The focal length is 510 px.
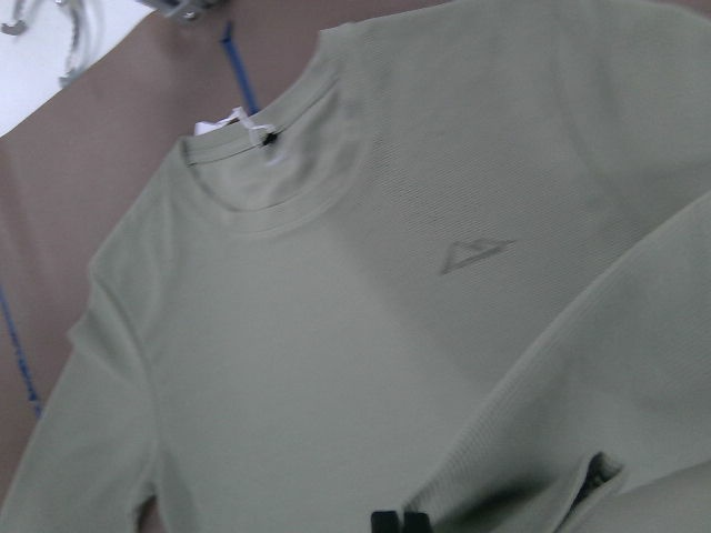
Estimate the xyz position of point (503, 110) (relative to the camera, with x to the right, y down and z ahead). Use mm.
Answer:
(98, -103, 342)

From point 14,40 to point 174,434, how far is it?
589 millimetres

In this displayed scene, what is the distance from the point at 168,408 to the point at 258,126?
0.912ft

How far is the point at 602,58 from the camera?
0.31 meters

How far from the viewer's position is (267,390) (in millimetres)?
438

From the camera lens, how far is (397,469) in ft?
1.27

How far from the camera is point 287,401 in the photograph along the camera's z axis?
16.90 inches

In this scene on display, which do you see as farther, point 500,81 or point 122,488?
point 122,488

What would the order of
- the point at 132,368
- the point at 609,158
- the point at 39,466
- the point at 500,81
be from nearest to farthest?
1. the point at 609,158
2. the point at 500,81
3. the point at 132,368
4. the point at 39,466

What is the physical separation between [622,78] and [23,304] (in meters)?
0.61

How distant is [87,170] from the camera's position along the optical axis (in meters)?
0.51

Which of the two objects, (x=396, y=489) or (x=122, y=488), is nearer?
(x=396, y=489)

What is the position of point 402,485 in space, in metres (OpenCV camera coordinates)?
(0.035, 0.167, 0.389)

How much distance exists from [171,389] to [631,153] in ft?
1.40

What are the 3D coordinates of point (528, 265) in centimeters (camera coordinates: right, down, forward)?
(11.4, 0.1, 34.2)

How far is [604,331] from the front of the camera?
21.5 centimetres

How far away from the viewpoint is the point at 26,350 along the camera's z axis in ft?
1.88

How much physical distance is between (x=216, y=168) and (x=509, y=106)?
247 mm

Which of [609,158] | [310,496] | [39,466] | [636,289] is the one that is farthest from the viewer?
[39,466]

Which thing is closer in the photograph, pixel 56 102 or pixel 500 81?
pixel 500 81

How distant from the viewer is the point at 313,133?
0.40 m

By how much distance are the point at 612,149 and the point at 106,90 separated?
17.43 inches

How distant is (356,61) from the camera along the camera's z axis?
383 millimetres
